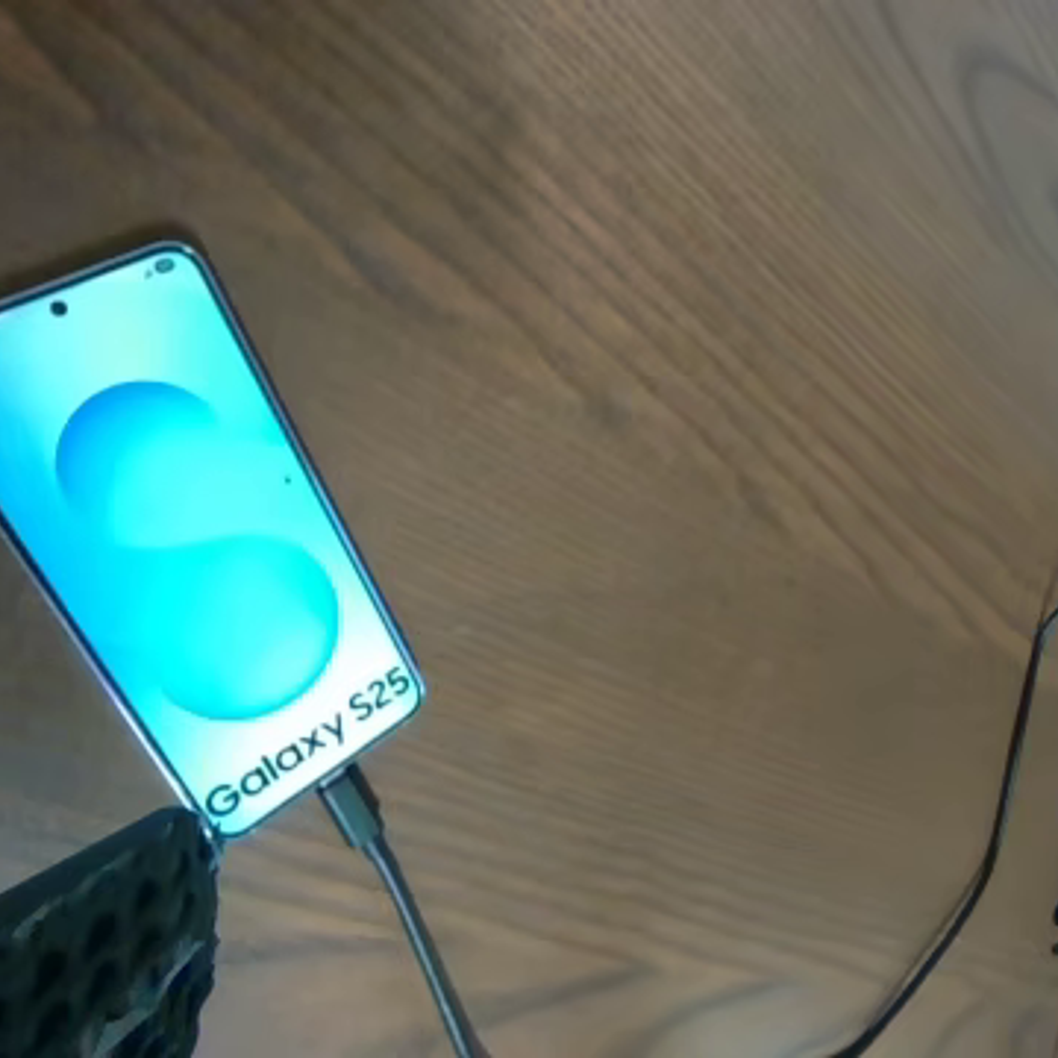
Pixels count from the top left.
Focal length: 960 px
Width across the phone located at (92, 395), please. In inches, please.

2.7 inches.

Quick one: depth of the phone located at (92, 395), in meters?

0.224 meters.

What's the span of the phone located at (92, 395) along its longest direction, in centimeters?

14.3 centimeters.

